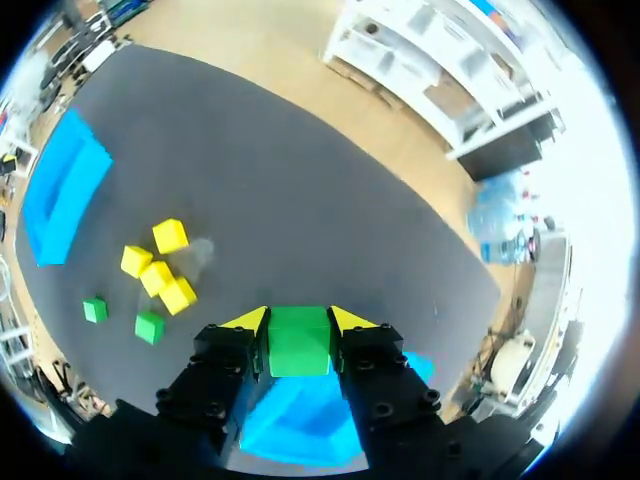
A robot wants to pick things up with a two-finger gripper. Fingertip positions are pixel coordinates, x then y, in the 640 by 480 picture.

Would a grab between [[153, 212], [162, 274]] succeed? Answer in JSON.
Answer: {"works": false, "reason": "slips"}

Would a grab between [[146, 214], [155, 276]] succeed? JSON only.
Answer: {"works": false, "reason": "misses"}

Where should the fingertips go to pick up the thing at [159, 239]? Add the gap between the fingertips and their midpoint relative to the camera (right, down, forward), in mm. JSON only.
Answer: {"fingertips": [[169, 209], [183, 265]], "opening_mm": 73, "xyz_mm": [-159, 4, 221]}

